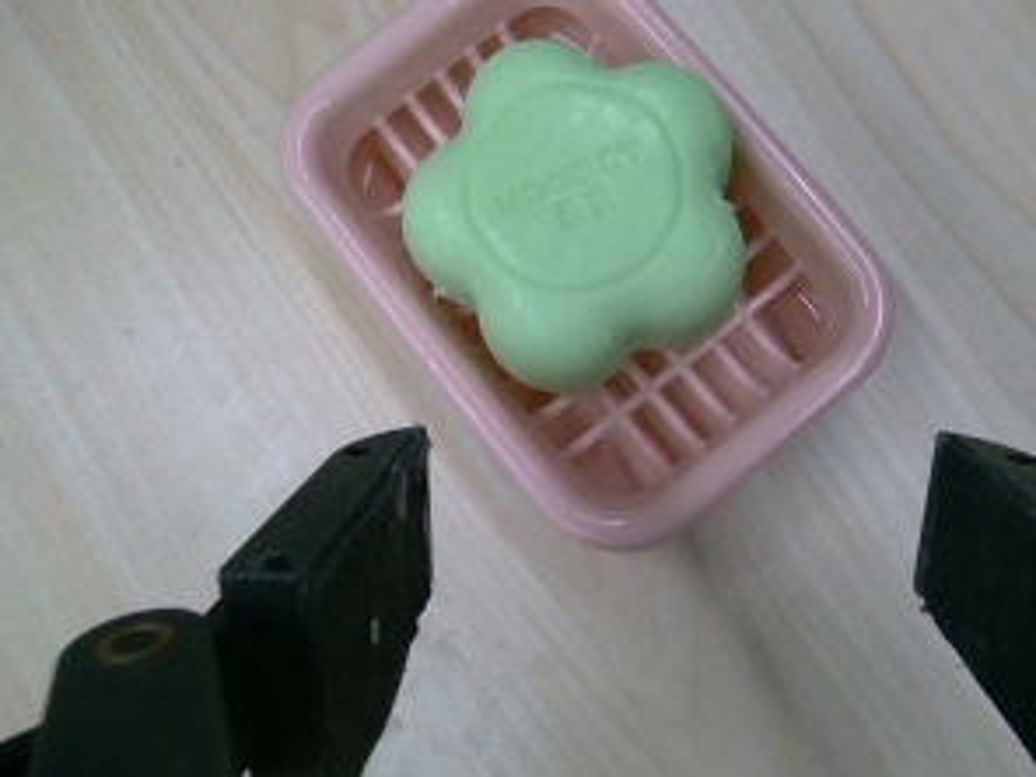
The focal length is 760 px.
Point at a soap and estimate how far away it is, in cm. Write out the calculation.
Location: (572, 201)
Edge pixels: (473, 77), (700, 339)
Span in pixels = √((700 - 473)² + (339 - 77)²) = 347 px
Actual span ≈ 6.4 cm
Distance = focal length · actual span / span in pixels = 760 · 6.4 / 347 = 14.0 cm
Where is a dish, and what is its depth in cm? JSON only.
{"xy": [684, 488], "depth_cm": 14.9}
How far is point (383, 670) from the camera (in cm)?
8.2
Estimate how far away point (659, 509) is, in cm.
14.9
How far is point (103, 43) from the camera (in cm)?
20.0
